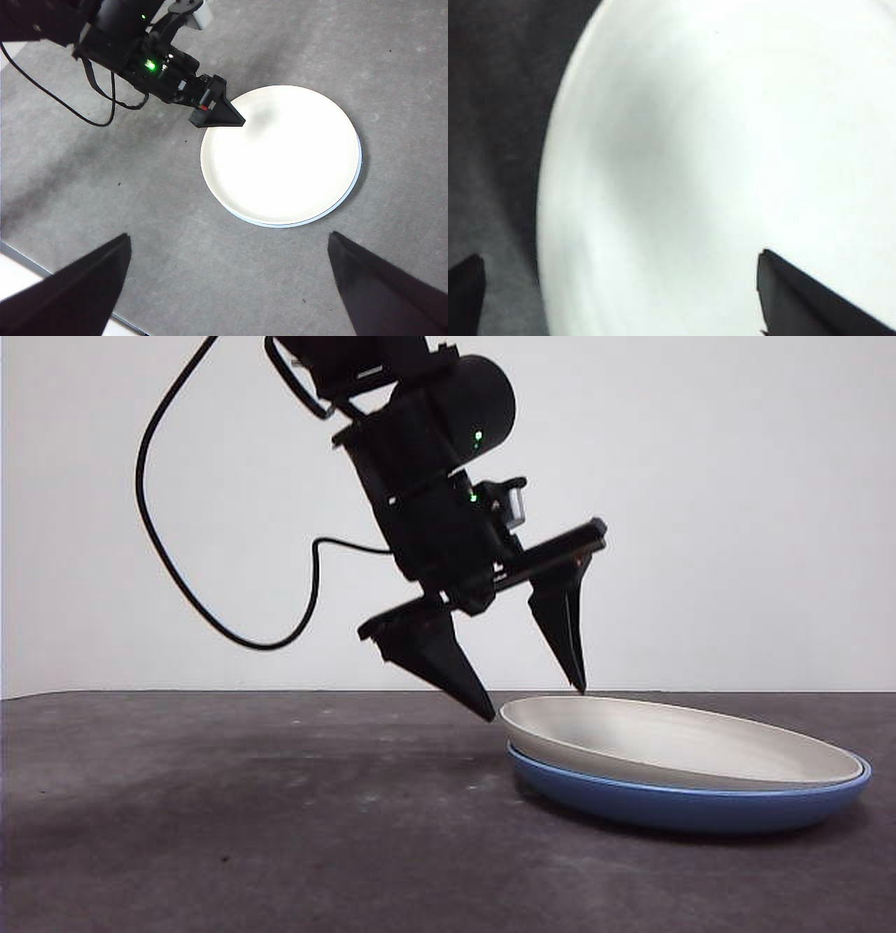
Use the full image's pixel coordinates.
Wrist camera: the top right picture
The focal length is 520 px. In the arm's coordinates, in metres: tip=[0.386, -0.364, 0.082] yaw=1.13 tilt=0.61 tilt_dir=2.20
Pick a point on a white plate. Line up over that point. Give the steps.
White plate: pixel (764, 154)
Spot straight below the gripper: (587, 259)
Offset right in the picture ≈ 0.069 m
Offset up in the picture ≈ 0.037 m
Picture right, in the arm's axes = (cos(yaw), sin(yaw)) = (cos(1.13), sin(1.13)) = (0.427, 0.904)
Picture up, in the arm's axes = (-sin(yaw), cos(yaw)) = (-0.904, 0.427)
Move = offset right * picture right + offset up * picture up = 0.069 * (0.427, 0.904) + 0.037 * (-0.904, 0.427) = (-0.004, 0.078) m
New position = tip + move = (0.386, -0.364) + (-0.004, 0.078) = (0.382, -0.286) m
Length of the move = sqrt((-0.004)^2 + 0.078^2) = 0.078 m
Lined up before the move (within 0.02 m)? 0.078 >= 0.02, so no
